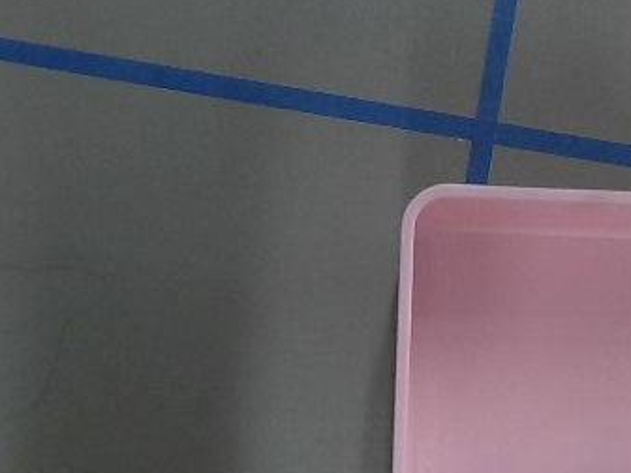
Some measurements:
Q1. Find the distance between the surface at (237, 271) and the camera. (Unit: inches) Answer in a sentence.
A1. The camera sees the surface at (237, 271) at a depth of 15.3 in.

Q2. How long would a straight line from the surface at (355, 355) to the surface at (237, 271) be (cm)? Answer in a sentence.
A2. The direct distance between the surface at (355, 355) and the surface at (237, 271) works out to 6.4 cm.

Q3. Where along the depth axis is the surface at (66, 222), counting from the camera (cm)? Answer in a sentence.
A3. From the viewpoint of this photo, the surface at (66, 222) is 39.1 cm away.

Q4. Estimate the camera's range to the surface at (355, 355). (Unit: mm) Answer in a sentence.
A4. The surface at (355, 355) appears at a camera distance of 385 mm.

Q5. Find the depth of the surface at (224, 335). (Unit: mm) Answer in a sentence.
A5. Looking through the camera, the surface at (224, 335) is about 388 mm away.

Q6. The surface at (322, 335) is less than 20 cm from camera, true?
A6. no

